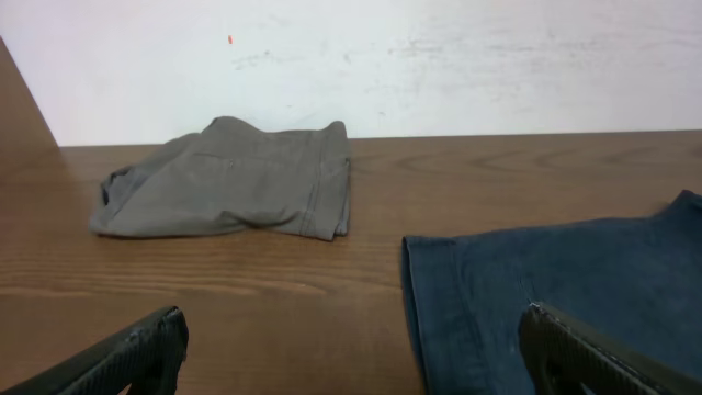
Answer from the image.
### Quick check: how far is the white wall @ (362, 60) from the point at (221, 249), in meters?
~0.338 meters

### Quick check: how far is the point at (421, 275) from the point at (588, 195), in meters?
~0.264 meters

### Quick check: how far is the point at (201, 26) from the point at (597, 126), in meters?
~0.637 meters

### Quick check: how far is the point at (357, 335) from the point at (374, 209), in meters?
~0.176 meters

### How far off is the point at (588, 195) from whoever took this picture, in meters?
~0.436 meters

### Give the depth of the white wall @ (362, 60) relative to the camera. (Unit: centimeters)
~53.0 centimeters

